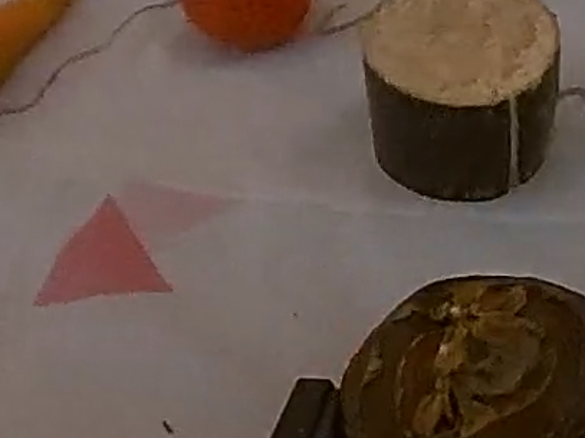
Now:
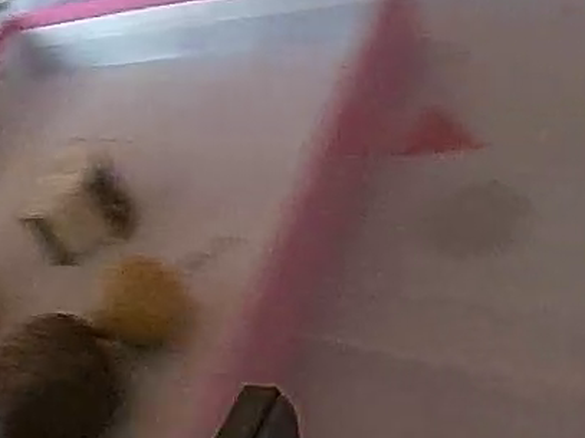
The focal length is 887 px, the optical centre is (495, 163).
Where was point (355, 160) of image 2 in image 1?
out of view
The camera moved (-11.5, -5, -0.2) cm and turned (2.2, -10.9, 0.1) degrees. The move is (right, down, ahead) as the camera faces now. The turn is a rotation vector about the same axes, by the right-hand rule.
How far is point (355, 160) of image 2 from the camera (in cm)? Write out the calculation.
In image 1: out of view, so can't triangulate
Depth by eye ≈ 24.7 cm
